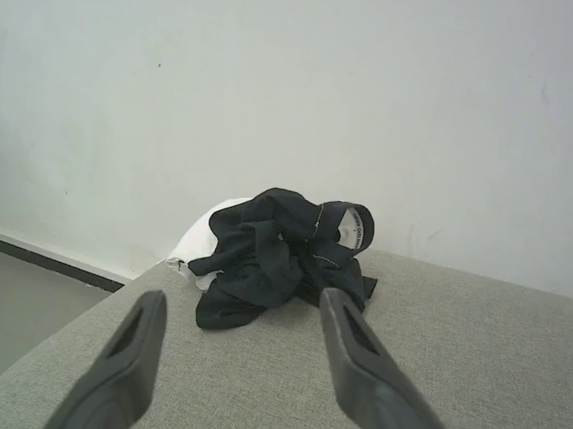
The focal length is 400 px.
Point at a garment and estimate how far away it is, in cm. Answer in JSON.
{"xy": [281, 254], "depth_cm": 35.3}
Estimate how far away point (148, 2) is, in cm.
72.5
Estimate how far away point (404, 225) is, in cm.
68.5
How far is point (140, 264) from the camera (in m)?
1.011
